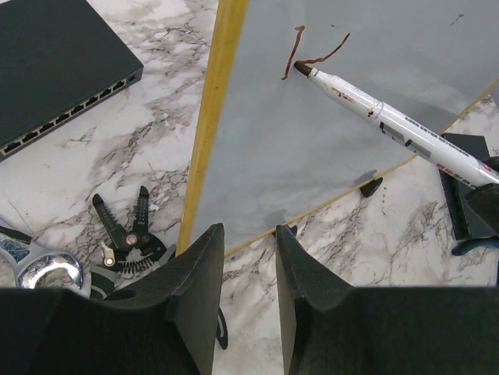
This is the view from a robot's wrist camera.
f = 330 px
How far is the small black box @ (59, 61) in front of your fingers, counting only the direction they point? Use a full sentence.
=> The approach-axis offset between the TCP and the small black box @ (59, 61) is 184 mm.
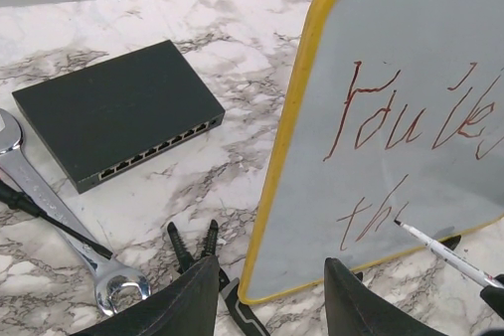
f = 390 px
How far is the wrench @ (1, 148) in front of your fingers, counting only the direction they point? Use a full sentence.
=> The approach-axis offset between the TCP and the wrench @ (1, 148) is 175 mm.
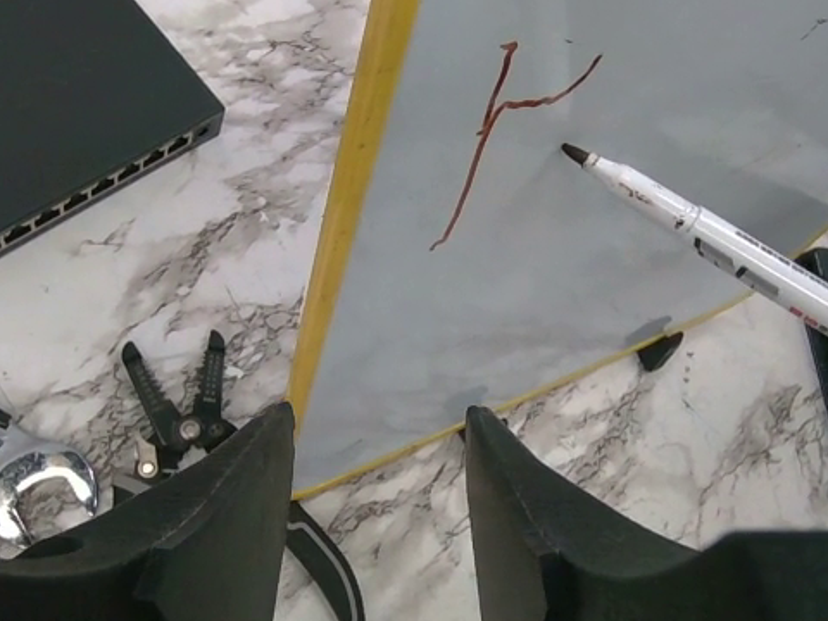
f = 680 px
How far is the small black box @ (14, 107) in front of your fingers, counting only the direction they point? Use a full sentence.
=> The approach-axis offset between the TCP and the small black box @ (14, 107) is 193 mm.
